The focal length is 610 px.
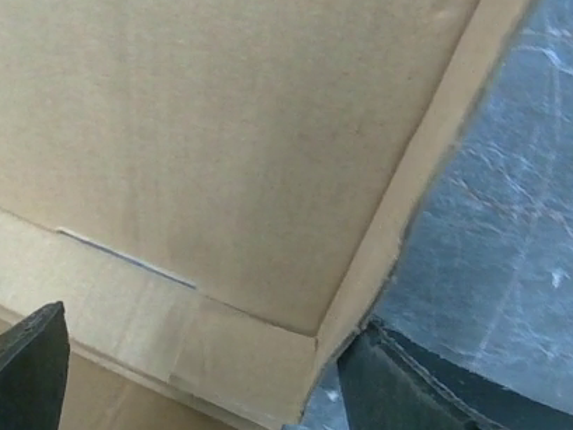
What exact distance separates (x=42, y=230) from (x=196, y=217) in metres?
0.067

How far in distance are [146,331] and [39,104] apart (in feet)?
0.239

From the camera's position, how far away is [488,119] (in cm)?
20.5

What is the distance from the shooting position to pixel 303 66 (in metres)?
0.104

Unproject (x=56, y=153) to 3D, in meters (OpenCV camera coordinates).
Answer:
(-0.059, -0.016, 0.150)

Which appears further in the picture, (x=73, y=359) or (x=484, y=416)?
(x=73, y=359)

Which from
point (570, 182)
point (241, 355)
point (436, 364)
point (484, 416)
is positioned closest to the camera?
point (484, 416)

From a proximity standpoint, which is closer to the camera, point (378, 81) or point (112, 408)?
point (378, 81)

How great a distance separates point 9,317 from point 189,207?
8.2 cm

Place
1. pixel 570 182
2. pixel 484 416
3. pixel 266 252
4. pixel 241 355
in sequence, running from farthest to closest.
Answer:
pixel 570 182, pixel 241 355, pixel 266 252, pixel 484 416

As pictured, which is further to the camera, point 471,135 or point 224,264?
point 471,135

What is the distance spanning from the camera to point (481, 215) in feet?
0.646

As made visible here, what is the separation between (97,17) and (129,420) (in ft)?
0.372

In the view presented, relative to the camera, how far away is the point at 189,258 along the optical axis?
164 millimetres

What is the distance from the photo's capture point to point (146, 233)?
16.3cm

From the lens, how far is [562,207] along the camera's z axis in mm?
198

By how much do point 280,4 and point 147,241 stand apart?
0.089 metres

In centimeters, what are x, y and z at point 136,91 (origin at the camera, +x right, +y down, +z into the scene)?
(-3.1, -2.5, 12.3)

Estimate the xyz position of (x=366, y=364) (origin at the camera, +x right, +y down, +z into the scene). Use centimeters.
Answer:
(1.5, 3.0, 12.1)

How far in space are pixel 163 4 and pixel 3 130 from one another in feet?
0.232

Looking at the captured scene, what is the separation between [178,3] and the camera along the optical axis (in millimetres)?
104

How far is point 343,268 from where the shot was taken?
141 mm

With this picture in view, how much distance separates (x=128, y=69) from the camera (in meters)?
0.119
